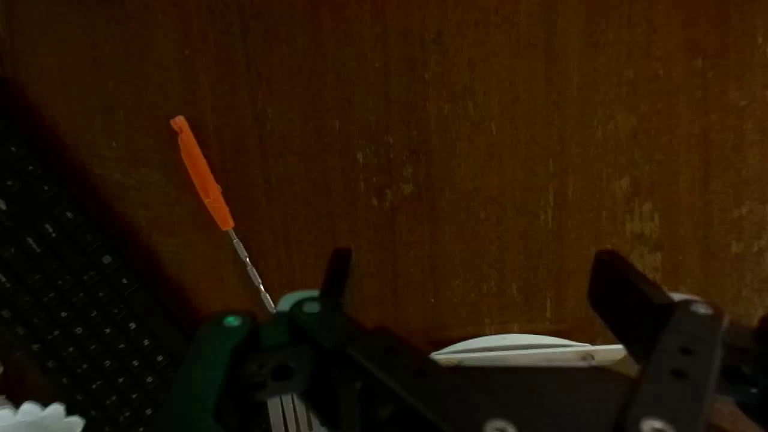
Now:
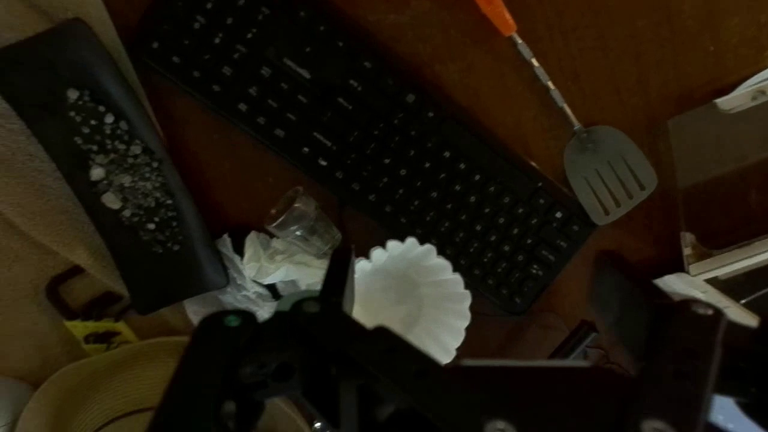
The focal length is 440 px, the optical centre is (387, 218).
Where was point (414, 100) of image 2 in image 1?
[110, 262]
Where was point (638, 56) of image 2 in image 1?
[359, 286]
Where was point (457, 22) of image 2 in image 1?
[180, 201]
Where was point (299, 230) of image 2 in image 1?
out of view
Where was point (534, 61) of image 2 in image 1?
[248, 261]
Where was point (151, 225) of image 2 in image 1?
out of view
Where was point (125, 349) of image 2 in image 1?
out of view
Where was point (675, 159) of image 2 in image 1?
hidden
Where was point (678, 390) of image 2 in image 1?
on the gripper
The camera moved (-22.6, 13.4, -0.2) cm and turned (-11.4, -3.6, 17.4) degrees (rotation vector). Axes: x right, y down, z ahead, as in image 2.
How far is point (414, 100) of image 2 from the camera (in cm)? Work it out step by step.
In image 1: (110, 262)
Lens distortion: small
With the camera's turn undone = (110, 262) rotated by (11.4, 3.6, -17.4) degrees = (163, 248)
Parallax in x = 163 - 414 = -251 px
Pixels from centre = 163 - 387 = -224 px
Depth = (focal length · move right - pixels from centre · move ahead) / parallax = (440 · (-22.6) - (-224) · (-0.2)) / (-251) = (-9944 - 44.8) / (-251) = -9988.8 / (-251) = 39.8 cm
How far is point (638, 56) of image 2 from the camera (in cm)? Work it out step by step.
In image 1: (359, 286)
Lens distortion: small
With the camera's turn undone = (359, 286) rotated by (11.4, 3.6, -17.4) degrees = (395, 200)
Parallax in x = 395 - 638 = -243 px
Pixels from centre = 395 - 387 = 8 px
Depth = (focal length · move right - pixels from centre · move ahead) / parallax = (440 · (-22.6) - 8 · (-0.2)) / (-243) = (-9944 - (-1.6)) / (-243) = -9942.4 / (-243) = 40.9 cm
